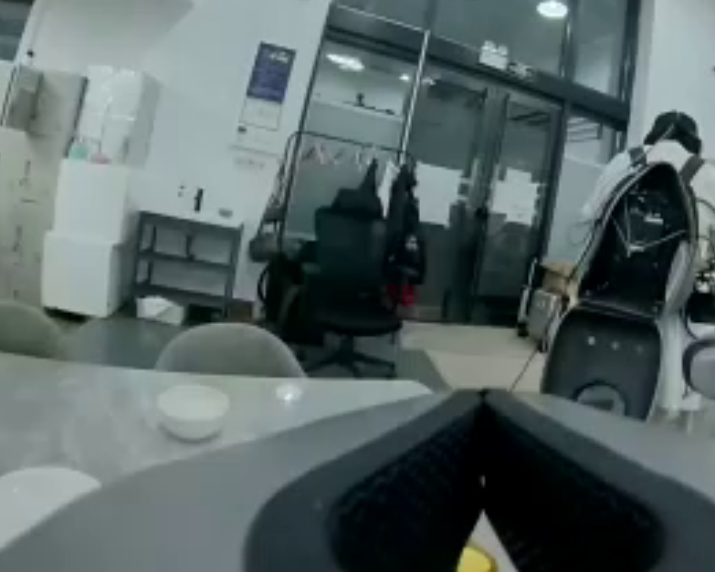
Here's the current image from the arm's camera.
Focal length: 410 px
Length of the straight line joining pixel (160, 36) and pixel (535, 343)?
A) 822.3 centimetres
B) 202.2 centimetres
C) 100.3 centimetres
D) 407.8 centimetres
D)
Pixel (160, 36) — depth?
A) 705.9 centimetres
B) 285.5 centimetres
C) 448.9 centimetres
B)
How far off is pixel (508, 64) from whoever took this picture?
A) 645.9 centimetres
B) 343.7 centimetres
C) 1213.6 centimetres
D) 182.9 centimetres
B)
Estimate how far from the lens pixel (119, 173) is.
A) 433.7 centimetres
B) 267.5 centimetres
B)
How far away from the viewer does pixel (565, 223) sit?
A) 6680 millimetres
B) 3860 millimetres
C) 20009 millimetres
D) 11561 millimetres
B)
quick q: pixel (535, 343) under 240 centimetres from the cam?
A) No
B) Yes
A)
